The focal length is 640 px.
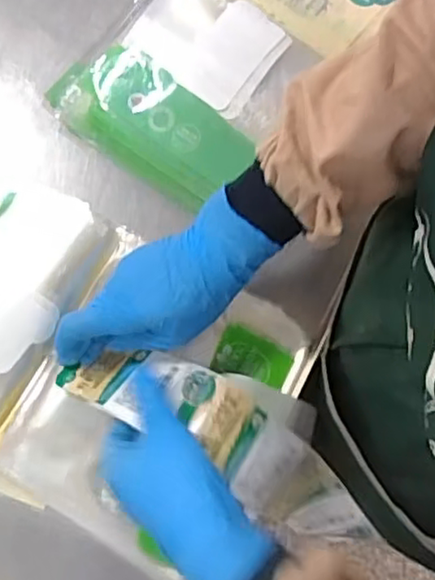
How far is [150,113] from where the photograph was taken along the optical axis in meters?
0.56

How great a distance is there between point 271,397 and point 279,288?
0.342ft

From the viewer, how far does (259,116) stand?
555 millimetres

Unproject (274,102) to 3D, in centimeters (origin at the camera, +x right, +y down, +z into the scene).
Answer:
(5.1, -16.8, 55.4)

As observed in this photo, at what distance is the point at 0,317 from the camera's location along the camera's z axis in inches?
20.82

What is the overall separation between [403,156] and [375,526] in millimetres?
332

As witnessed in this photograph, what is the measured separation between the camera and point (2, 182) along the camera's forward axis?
21.71 inches

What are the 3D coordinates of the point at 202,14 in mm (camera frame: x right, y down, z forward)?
(-14, -262, 575)

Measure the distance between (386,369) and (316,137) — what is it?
0.530 ft

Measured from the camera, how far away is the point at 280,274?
1.855ft

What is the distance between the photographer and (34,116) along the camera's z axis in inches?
22.61

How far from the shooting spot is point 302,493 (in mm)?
560

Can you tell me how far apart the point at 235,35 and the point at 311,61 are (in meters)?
0.07

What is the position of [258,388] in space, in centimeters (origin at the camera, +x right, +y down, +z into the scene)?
(3.0, 7.0, 50.0)

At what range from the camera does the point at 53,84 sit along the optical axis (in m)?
0.59

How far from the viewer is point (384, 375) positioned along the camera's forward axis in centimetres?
44.9

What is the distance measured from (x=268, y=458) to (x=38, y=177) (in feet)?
0.99

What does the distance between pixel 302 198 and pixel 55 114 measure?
28.4cm
